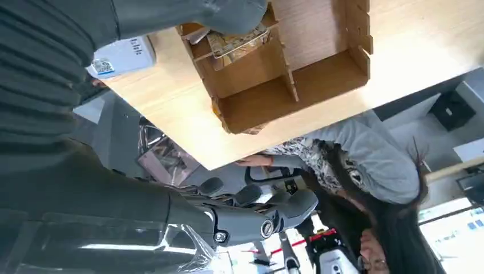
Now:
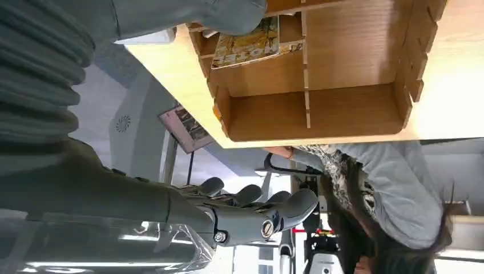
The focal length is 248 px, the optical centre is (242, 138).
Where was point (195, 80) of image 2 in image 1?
[177, 100]
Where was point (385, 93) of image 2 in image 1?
[345, 57]
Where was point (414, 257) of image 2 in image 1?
[407, 212]
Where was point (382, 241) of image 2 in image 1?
[376, 208]
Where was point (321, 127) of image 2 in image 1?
[306, 96]
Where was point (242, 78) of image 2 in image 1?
[227, 77]
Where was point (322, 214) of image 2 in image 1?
[314, 217]
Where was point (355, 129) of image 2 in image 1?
[334, 91]
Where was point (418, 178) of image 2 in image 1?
[387, 142]
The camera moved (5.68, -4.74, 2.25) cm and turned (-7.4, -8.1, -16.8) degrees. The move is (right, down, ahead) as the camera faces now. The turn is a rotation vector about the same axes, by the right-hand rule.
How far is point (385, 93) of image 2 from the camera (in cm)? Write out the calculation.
Same point in image 1: (345, 57)
Lens distortion: small
Corrected for the turn = (345, 57) rotated by (7.4, 8.1, 16.8) degrees = (422, 56)
Disparity in x = 422 - 385 = 37 px
Pixels from centre = 422 - 242 = 180 px
Depth = (focal length * move right - pixels from centre * move ahead) / disparity = (248 * 5.68 - 180 * 2.25) / 37 = (1408.64 - 405) / 37 = 1003.64 / 37 = 27.1 cm
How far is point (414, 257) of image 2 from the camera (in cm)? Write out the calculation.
Same point in image 1: (407, 212)
Lens distortion: small
Corrected for the turn = (407, 212) rotated by (7.4, 8.1, 16.8) degrees = (427, 236)
Disparity in y = 236 - 257 = -21 px
Pixels from centre = 236 - 138 = 98 px
Depth = (focal length * move down - pixels from centre * move ahead) / disparity = (248 * (-4.74) - 98 * 2.25) / (-21) = (-1175.52 - 220.5) / (-21) = -1396.02 / (-21) = 66.5 cm
